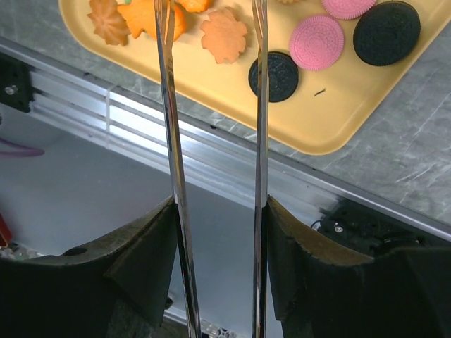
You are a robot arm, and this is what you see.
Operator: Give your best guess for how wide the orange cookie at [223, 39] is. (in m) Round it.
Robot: 0.04
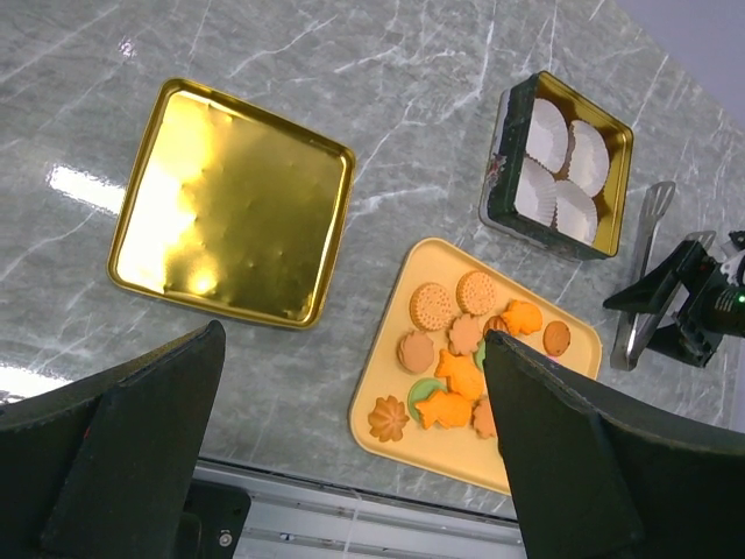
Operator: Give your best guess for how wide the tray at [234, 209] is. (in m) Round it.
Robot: 0.18
